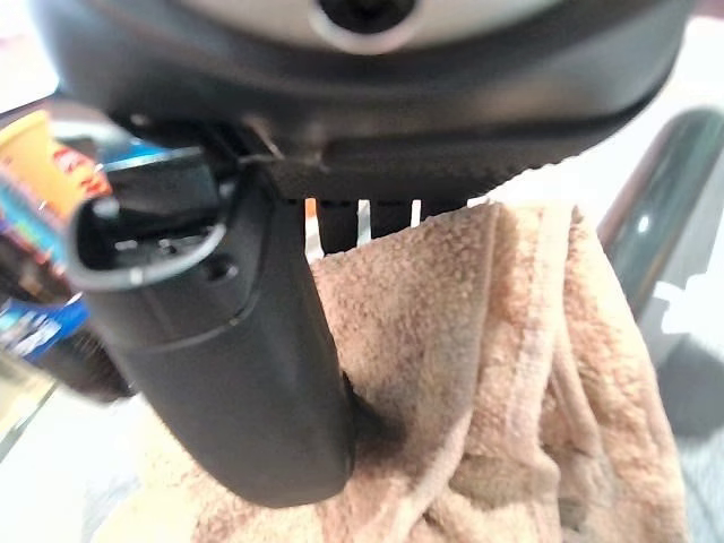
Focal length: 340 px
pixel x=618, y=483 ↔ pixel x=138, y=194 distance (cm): 14.3
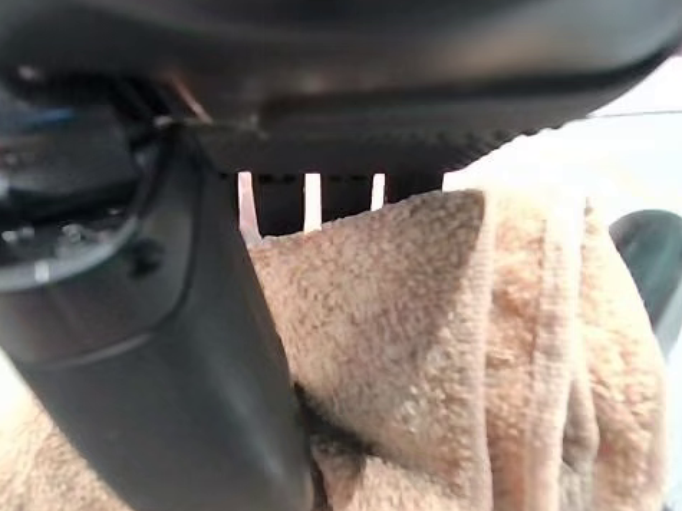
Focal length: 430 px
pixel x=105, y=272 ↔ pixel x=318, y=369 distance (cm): 5.0
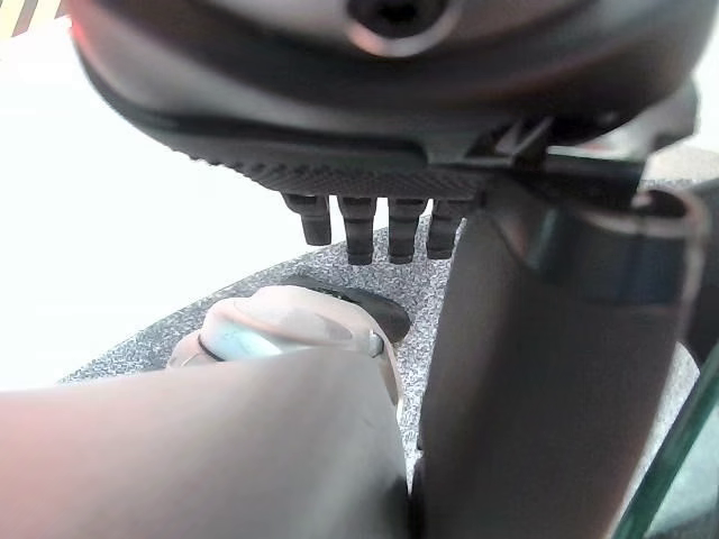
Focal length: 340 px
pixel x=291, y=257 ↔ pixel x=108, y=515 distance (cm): 44.7
